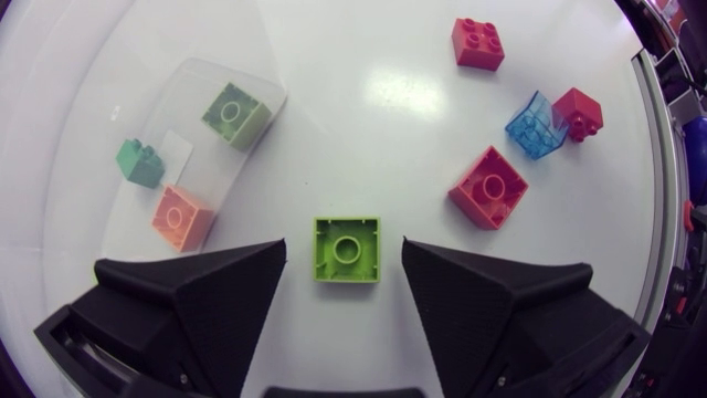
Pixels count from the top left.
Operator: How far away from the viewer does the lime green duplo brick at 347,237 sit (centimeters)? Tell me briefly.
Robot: The lime green duplo brick at 347,237 appears at a camera distance of 11.5 centimeters.
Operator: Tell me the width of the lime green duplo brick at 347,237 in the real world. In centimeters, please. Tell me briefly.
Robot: The true width of the lime green duplo brick at 347,237 is 3.0 centimeters.
